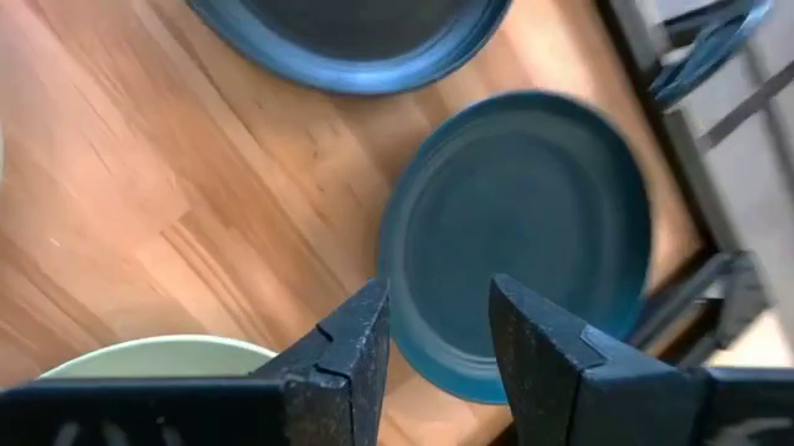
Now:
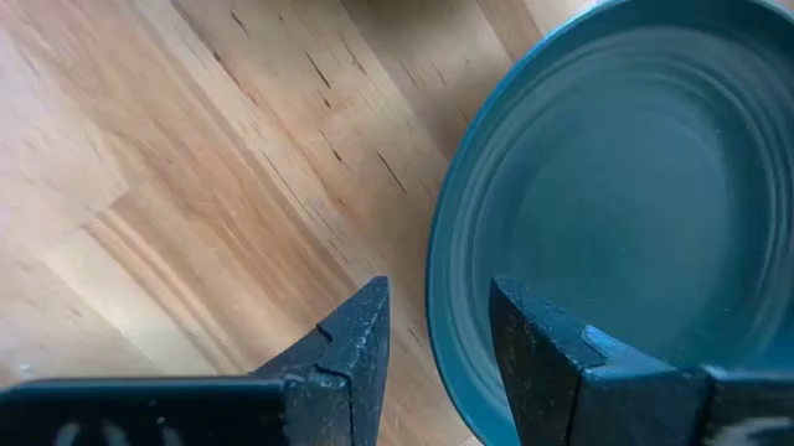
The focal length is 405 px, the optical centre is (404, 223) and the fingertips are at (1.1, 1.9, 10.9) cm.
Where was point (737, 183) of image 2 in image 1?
[586, 204]
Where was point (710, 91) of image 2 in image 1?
[557, 147]
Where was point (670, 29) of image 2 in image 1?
[531, 112]
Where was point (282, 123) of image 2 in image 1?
[286, 168]
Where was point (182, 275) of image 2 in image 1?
[223, 266]
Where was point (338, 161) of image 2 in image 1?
[321, 192]
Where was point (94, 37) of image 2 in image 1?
[173, 118]
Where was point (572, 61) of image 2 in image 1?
[469, 128]
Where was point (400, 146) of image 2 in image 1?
[361, 181]
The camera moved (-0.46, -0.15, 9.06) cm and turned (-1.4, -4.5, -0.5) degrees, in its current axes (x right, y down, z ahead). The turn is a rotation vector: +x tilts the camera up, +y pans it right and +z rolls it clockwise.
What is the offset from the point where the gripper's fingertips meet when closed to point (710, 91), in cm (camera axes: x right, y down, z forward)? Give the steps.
In image 1: (557, 147)
Lens distortion: small
With the camera's turn undone = (557, 147) rotated by (1.4, 4.5, 0.5) degrees = (596, 135)
Parallax in x = 596 - 710 = -114 px
Pixels from centre = 596 - 404 = 192 px
Depth = (focal length · move right - pixels from centre · move ahead) / parallax = (405 · (-0.46) - 192 · 9.06) / (-114) = (-186.3 - 1739.52) / (-114) = -1925.82 / (-114) = 16.9 cm
Right of the camera ≈ 13.0 cm
Down from the camera ≈ -5.6 cm
From the fingertips = (right, down, depth) - fingertips = (13.0, -5.6, 16.9) - (1.1, 1.9, 10.9) = (11.9, -7.5, 6.0) cm
Would closing now pinch that exact spot? no
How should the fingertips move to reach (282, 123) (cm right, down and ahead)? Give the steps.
In image 1: (286, 168)
Lens distortion: small
With the camera's turn undone = (286, 168) rotated by (1.4, 4.5, 0.5) degrees = (320, 158)
Parallax in x = 320 - 282 = 38 px
Pixels from centre = 320 - 404 = -84 px
Depth = (focal length · move right - pixels from centre · move ahead) / parallax = (405 · (-0.46) - (-84) · 9.06) / 38 = (-186.3 - (-761.04)) / 38 = 574.74 / 38 = 15.1 cm
Right of the camera = (x - centre x) · depth / focal length = (282 - 404) · 15.1 / 405 = -4.5 cm
Down from the camera = (y - centre y) · depth / focal length = (123 - 223) · 15.1 / 405 = -3.7 cm
From the fingertips = (right, down, depth) - fingertips = (-4.5, -3.7, 15.1) - (1.1, 1.9, 10.9) = (-5.6, -5.6, 4.2) cm
Would closing now pinch that exact spot? no
